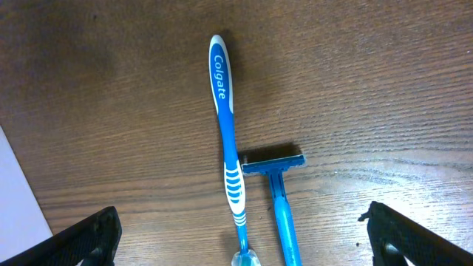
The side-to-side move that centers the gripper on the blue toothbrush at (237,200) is 2 mm to the right.
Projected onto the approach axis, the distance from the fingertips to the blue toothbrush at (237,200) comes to 57 mm.
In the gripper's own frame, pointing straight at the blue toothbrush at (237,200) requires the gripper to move down.
